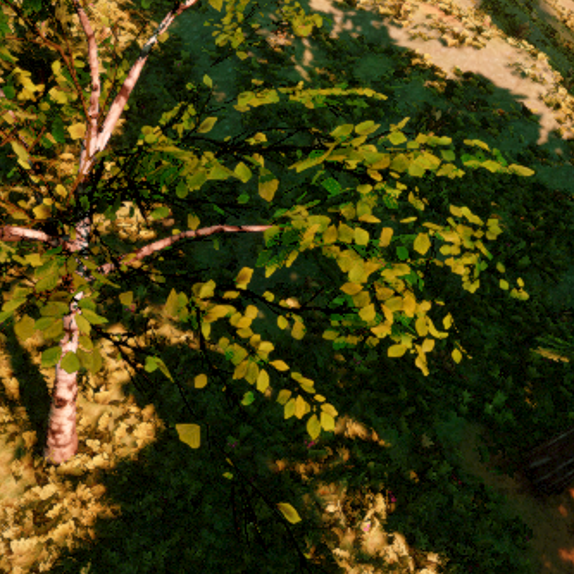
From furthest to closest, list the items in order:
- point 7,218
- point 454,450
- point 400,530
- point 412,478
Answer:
1. point 7,218
2. point 454,450
3. point 412,478
4. point 400,530

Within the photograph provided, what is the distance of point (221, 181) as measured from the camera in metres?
11.3

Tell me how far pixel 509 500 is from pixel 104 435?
232 inches

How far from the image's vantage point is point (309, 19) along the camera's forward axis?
233 inches

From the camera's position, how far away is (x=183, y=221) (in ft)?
34.5

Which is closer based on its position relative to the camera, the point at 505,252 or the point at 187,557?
the point at 187,557

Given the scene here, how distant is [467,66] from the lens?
47.8 ft

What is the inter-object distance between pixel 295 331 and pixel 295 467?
12.7 ft

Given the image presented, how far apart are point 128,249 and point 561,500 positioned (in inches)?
317

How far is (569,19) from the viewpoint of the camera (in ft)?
89.0

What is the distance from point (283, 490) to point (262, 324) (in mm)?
2814

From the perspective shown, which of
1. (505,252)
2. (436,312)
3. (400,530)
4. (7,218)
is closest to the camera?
(400,530)

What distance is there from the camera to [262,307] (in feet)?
31.9

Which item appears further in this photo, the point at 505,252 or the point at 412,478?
the point at 505,252

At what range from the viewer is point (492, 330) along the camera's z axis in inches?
412

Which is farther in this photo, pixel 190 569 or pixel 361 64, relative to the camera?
pixel 361 64

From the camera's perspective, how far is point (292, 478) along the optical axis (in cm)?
791

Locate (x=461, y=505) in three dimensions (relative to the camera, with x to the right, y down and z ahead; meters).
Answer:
(2.42, 3.04, 8.07)

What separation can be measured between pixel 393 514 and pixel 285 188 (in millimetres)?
6386

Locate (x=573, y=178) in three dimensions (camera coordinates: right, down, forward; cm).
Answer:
(683, -265, 1340)

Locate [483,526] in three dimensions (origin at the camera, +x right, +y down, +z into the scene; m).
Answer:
(2.70, 3.28, 7.99)

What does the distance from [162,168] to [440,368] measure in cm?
772

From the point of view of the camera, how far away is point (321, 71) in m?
13.6
